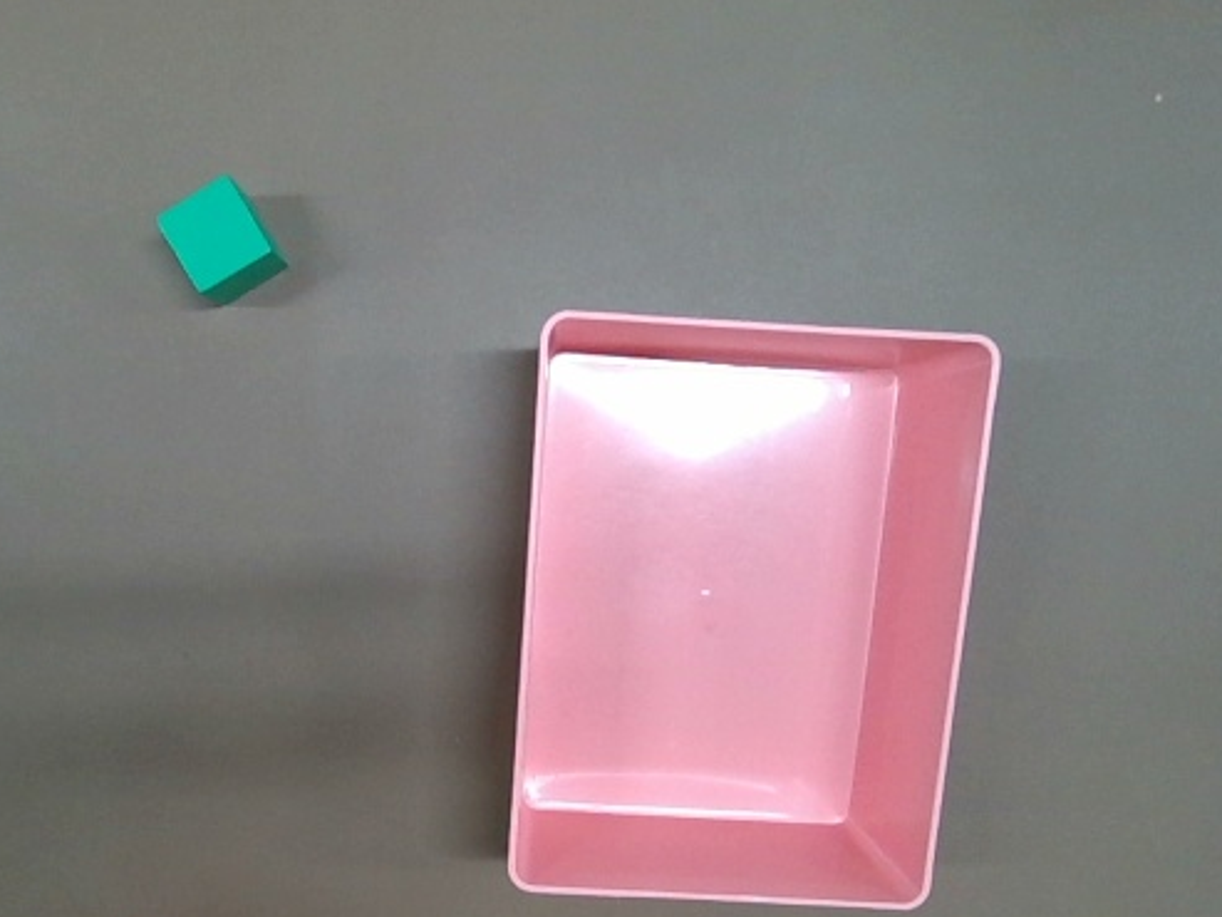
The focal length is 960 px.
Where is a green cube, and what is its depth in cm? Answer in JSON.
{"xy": [214, 234], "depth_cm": 53.7}
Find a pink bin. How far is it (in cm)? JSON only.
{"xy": [759, 489], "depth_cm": 60.7}
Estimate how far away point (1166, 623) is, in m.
0.618
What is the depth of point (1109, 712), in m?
0.629
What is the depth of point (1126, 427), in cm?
59.8
